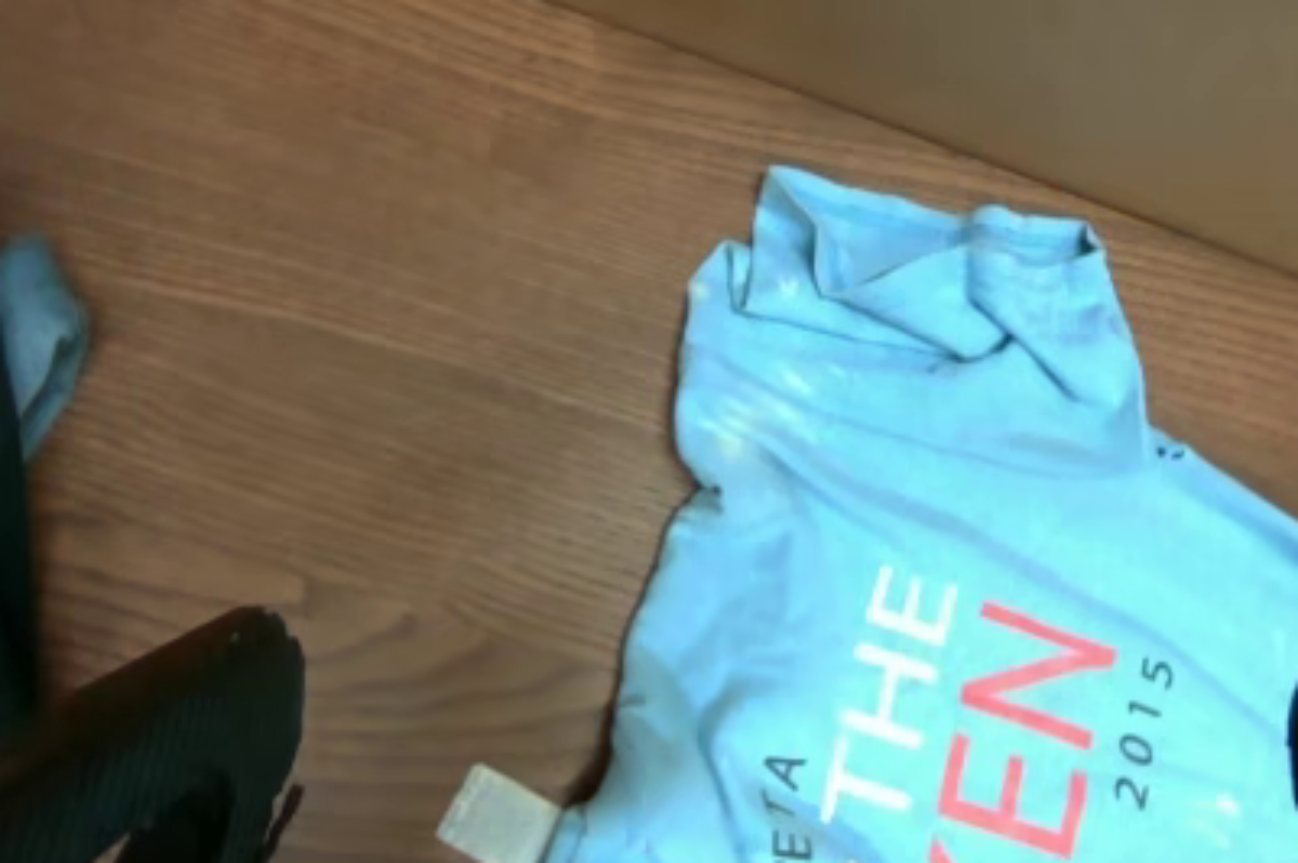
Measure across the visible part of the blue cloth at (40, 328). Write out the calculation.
Real span ≈ 6.2 cm
Edges: (19, 242), (62, 412)
Span in pixels = √((62 - 19)² + (412 - 242)²) = 175 px
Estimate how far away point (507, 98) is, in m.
0.442
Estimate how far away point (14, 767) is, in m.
0.063
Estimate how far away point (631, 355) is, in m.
0.421
